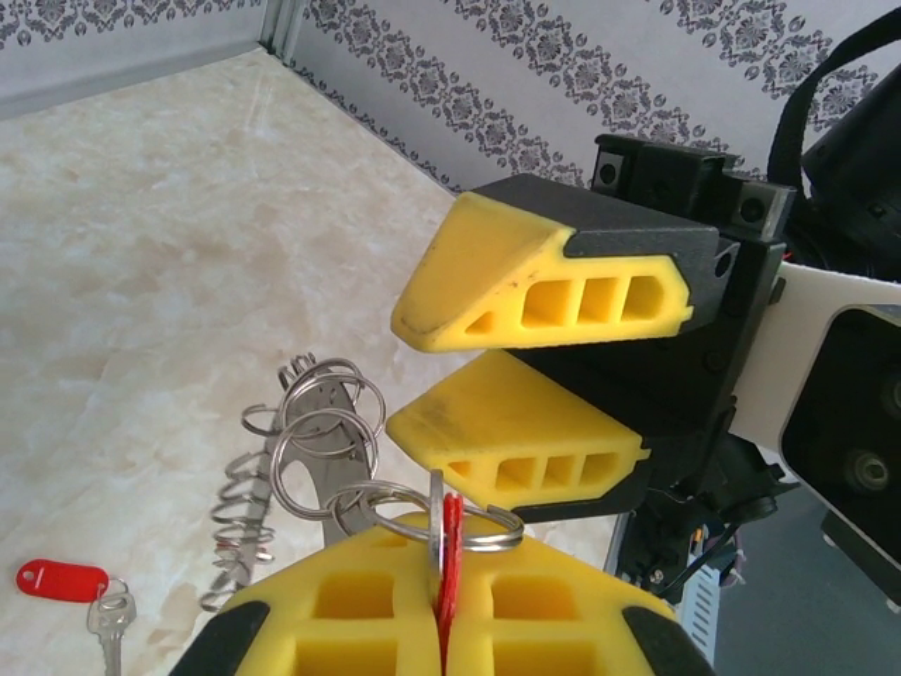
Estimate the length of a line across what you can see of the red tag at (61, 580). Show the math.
Actual size: about 2.0 cm
Opposite edges: (59, 598), (64, 564)
Apparent size = sqrt((64 - 59)^2 + (598 - 564)^2) = 34 px
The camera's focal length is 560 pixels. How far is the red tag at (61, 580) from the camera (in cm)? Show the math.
Distance from the camera = focal length * actual size / apparent size = 560 * 2.0 / 34 = 32.9 cm
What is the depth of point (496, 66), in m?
0.726
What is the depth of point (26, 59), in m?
0.538
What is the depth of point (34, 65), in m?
0.548
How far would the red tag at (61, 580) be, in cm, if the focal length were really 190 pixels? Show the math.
Distance from the camera = focal length * actual size / apparent size = 190 * 2.0 / 34 = 11.2 cm
